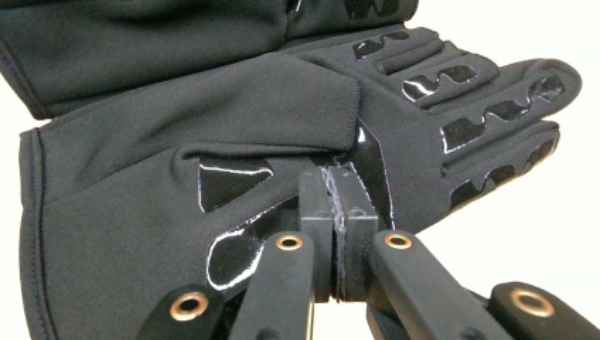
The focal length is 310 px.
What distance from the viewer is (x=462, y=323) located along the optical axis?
48 mm

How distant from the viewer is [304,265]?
63mm

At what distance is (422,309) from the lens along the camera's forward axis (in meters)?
0.051

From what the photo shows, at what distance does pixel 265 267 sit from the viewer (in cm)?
6.3

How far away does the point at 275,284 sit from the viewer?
0.058m

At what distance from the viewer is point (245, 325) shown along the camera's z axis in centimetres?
4.9
